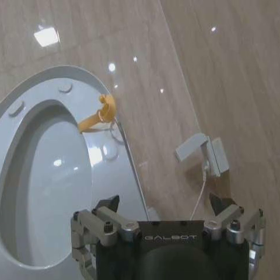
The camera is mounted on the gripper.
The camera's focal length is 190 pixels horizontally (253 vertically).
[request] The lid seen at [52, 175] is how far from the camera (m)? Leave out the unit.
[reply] 0.481
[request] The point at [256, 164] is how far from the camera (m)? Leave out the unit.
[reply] 0.435
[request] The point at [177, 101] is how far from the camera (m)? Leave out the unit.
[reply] 0.714
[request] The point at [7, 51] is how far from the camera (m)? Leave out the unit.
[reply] 0.848
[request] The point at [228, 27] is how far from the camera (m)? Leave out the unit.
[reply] 0.413
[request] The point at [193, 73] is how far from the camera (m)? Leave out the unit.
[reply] 0.662
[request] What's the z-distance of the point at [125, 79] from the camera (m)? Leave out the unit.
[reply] 0.770
